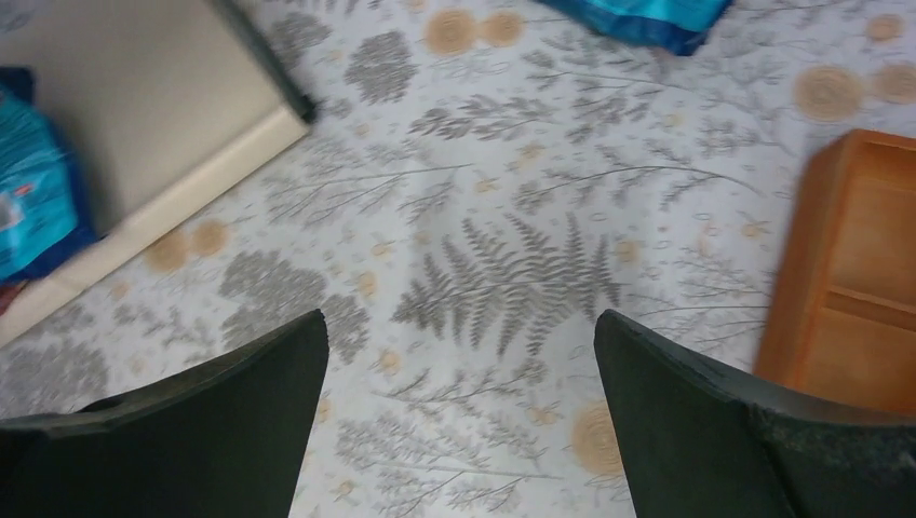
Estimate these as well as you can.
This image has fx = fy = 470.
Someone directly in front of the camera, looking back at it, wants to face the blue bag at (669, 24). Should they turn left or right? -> Left
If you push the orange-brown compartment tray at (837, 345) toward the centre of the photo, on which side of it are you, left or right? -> Right
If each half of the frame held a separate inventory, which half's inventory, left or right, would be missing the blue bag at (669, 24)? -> Left
